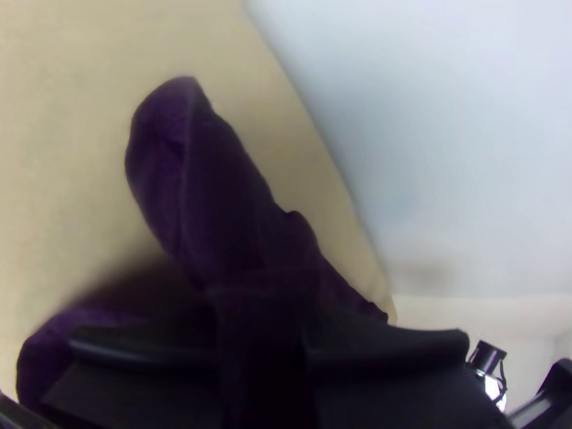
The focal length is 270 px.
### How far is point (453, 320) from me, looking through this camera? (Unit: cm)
Around 104.9 centimetres.

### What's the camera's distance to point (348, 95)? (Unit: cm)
Estimated at 49.0 centimetres.

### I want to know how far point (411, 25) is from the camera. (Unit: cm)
It's 32.7 centimetres away.

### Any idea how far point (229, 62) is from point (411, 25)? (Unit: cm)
About 32.3 centimetres apart.

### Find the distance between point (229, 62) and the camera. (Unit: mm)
Somewhere near 214 millimetres.

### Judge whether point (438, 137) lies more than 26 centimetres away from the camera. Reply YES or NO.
YES.

